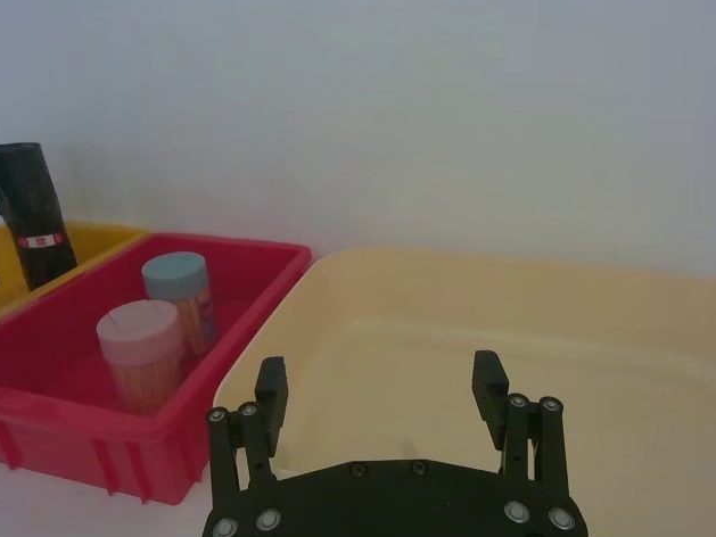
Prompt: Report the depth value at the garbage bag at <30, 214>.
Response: Roughly 40.0 centimetres.

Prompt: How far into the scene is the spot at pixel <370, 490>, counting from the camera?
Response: Roughly 10.4 centimetres.

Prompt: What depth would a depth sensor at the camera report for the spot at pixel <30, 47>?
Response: Roughly 41.3 centimetres.

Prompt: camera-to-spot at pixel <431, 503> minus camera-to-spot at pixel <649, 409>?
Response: Roughly -21.5 centimetres.

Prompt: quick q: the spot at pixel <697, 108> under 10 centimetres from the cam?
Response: No.

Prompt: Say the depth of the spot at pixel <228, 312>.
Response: Roughly 43.2 centimetres.

